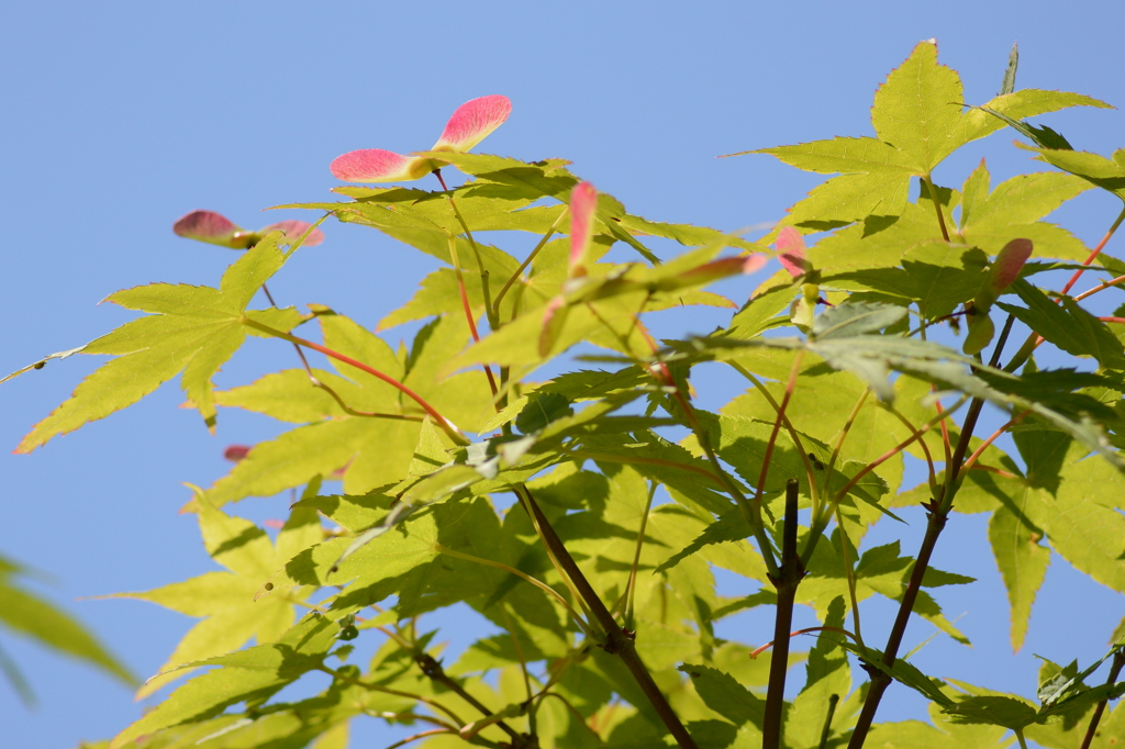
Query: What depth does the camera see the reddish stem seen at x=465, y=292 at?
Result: 24.0 centimetres
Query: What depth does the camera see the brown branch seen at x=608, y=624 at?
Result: 20.0 centimetres
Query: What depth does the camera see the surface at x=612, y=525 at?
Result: 24.9 centimetres
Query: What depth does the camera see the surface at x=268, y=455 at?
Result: 26.6 centimetres
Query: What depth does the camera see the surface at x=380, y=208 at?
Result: 21.6 centimetres
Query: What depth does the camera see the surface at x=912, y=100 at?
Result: 21.7 centimetres
